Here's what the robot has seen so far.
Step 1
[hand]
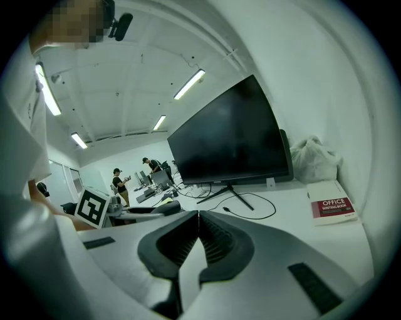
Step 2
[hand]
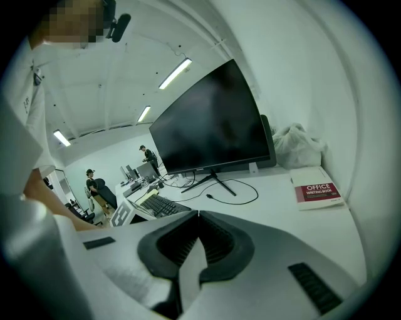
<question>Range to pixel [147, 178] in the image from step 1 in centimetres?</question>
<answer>204</answer>
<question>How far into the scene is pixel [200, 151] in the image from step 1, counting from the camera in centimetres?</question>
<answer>47</answer>
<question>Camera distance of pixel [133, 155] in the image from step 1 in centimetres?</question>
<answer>414</answer>
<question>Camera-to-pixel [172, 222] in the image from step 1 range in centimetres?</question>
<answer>7</answer>
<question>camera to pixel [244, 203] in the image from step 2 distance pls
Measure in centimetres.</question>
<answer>29</answer>
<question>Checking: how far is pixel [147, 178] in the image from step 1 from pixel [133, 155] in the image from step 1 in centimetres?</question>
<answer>306</answer>
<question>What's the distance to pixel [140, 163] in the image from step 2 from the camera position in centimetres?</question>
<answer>421</answer>
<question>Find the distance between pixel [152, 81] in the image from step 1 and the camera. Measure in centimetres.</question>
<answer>210</answer>
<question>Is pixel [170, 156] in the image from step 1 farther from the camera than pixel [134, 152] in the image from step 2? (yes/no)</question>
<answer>yes</answer>
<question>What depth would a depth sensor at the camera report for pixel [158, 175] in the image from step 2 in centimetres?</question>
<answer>114</answer>
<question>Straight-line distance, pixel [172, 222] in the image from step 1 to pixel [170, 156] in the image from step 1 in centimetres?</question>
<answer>540</answer>
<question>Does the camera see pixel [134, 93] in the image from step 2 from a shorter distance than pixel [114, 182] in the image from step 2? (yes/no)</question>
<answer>yes</answer>
